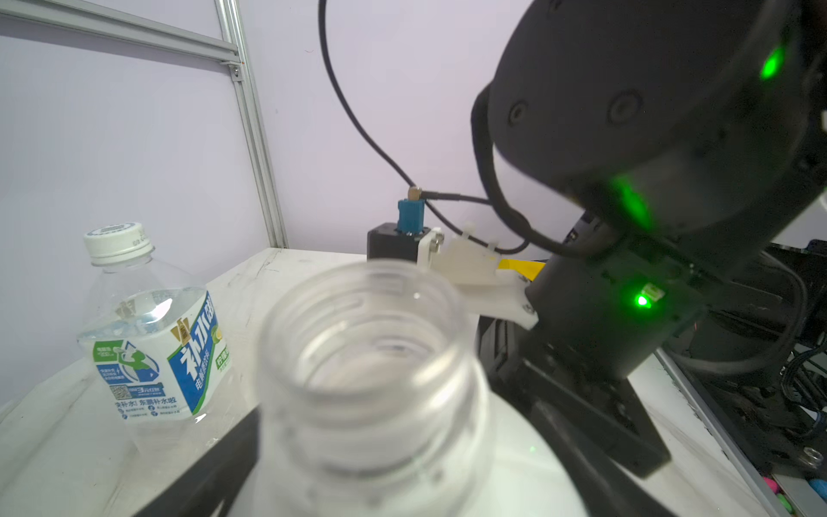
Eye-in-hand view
Viewing this photo on a small screen that starts at the top and scrolls down, which of the white cap near [116, 243] or the white bottle near [150, 340] comes into view last?
A: the white bottle
B: the white cap
-> A
If this image were a map with north pointing down, which of the white bottle near [150, 340] or the white cap near [116, 243] would lie further north?
A: the white bottle
B: the white cap
-> A
Which way should the gripper drift, right or left, to steer clear of the white bottle near [150, 340]?
A: right
B: left
-> A
